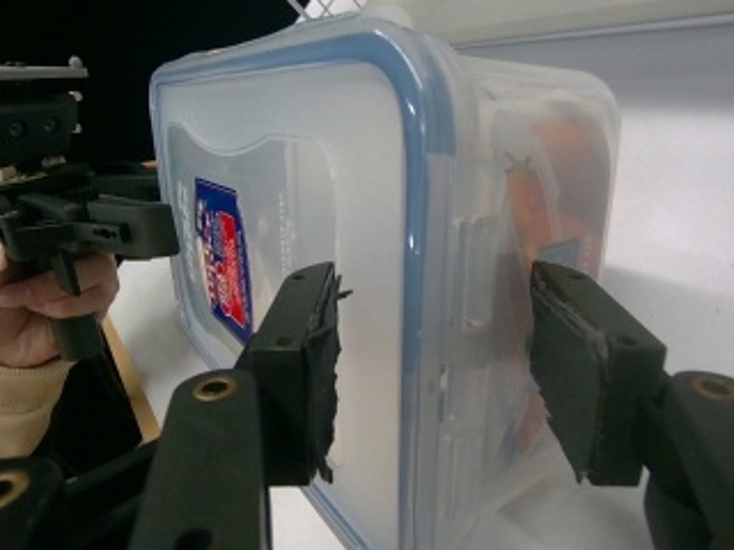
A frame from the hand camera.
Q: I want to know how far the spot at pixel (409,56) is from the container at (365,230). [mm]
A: 33
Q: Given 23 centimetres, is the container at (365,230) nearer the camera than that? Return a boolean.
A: True
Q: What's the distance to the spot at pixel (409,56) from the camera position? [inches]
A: 3
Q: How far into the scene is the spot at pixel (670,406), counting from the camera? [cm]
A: 6
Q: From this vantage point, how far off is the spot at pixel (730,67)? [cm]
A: 18
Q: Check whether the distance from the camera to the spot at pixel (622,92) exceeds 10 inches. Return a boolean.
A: False
